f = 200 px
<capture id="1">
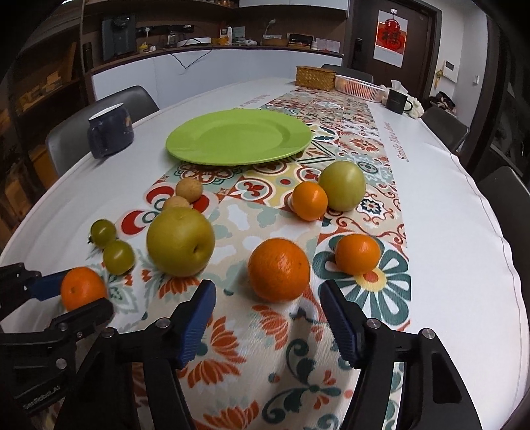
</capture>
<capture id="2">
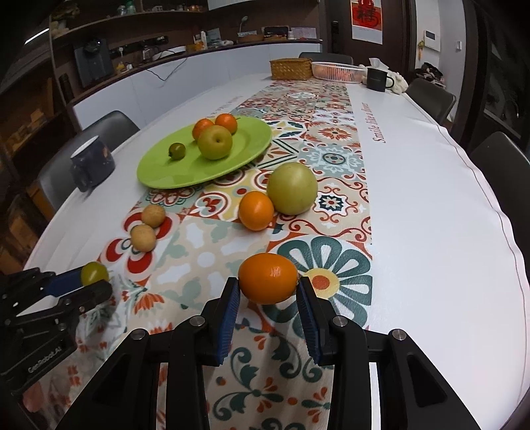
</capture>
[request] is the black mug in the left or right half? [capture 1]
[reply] Left
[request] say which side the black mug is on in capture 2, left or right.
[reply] Right
